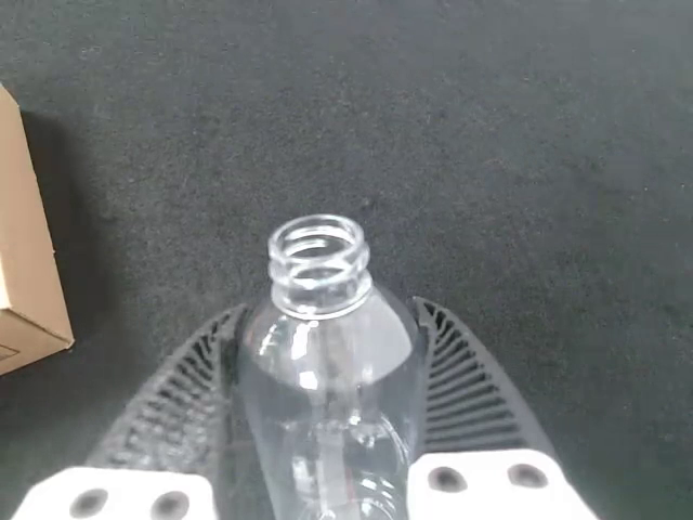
Which has the lower depth value, the point at (631, 443) or the point at (143, 501)?
The point at (143, 501)
the depth at the point at (590, 402)? Give it in inches.
8.3 in
Compare the depth of the point at (77, 50) and the point at (677, 166). Which is farther?
The point at (77, 50)
For this image, determine the depth of the point at (61, 401). Give it in inches.
8.6 in
Quick one: depth of the point at (34, 118)? Give it in inches.
11.3 in
